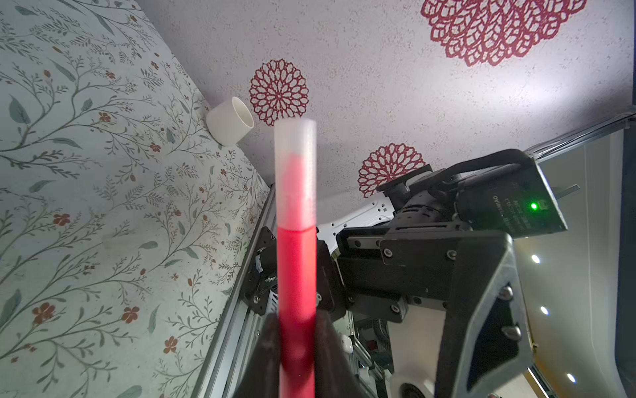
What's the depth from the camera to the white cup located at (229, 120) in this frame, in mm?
about 529 mm

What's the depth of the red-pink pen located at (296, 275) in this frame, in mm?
about 82 mm

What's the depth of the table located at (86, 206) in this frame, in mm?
about 268 mm

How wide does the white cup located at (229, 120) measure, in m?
about 0.114 m

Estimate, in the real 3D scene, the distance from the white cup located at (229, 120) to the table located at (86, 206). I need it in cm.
about 33.0 cm

